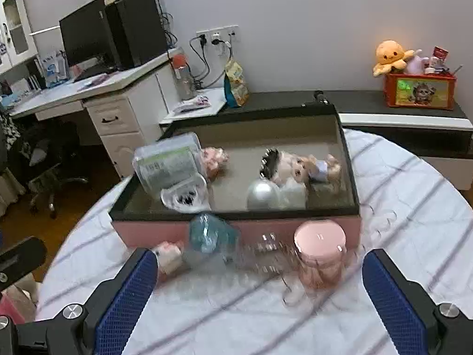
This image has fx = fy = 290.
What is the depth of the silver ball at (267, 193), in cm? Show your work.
Actual span ~ 3.5 cm
Edges: (246, 195), (279, 193)
Span in the image = sqrt((279 - 246)**2 + (195 - 193)**2) = 33 px
Distance = focal length * actual span / span in the image = 290 * 3.5 / 33 = 30.8 cm
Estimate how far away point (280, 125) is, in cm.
46.0
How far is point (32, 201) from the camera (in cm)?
170.6
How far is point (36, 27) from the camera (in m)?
1.612
